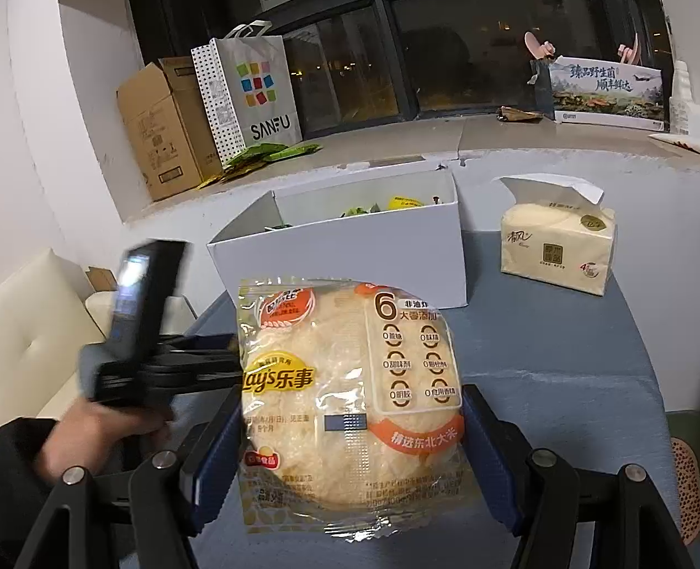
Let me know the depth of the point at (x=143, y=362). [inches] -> 7.3 inches
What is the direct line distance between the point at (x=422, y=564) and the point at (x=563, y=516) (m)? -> 0.162 metres
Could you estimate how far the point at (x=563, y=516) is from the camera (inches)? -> 1.9 inches
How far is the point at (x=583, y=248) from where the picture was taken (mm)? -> 293 millimetres
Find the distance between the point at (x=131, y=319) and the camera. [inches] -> 7.2 inches
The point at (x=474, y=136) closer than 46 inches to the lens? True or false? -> true
